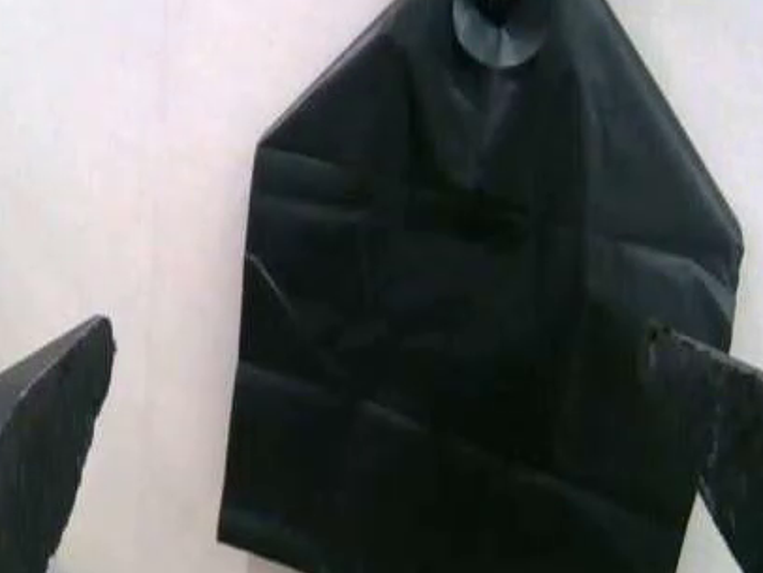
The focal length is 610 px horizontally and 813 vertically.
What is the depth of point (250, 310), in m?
0.461
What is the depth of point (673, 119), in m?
0.342
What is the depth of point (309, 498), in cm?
46.2
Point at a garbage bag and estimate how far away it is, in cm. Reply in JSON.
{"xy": [487, 203], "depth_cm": 38.1}
